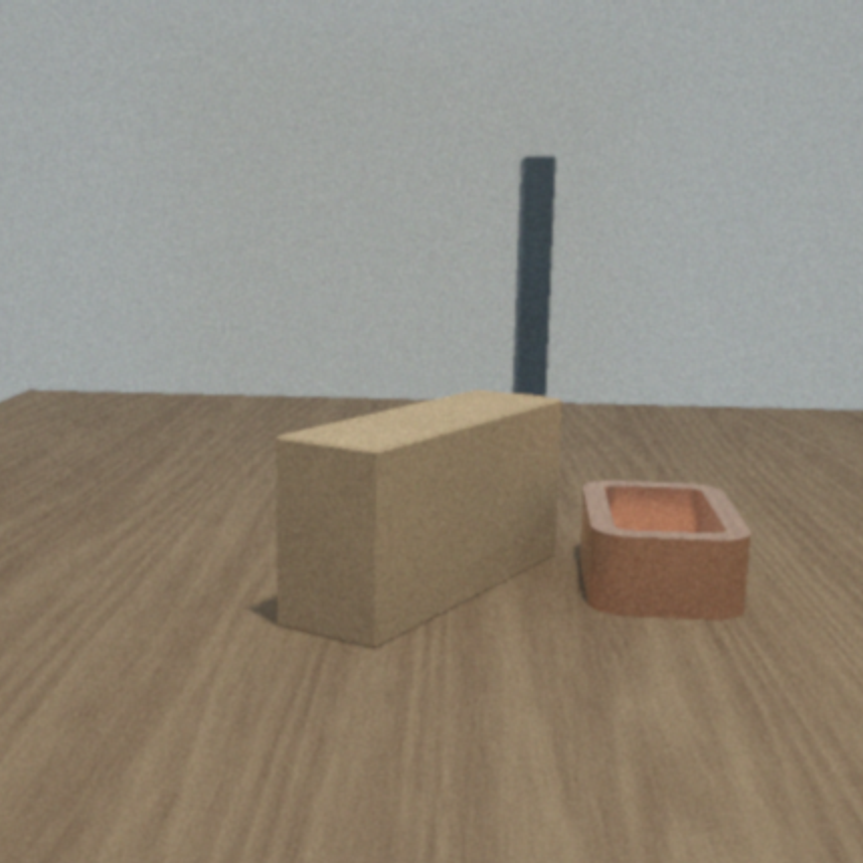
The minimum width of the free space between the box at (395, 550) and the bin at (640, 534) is 9 mm.
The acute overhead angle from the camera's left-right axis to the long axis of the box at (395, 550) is 58 deg.
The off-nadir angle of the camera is 80 deg.
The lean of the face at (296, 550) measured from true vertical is 0 deg.
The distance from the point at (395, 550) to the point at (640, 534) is 83 mm.
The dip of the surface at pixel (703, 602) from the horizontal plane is 90 deg.
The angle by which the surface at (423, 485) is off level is 90 deg.
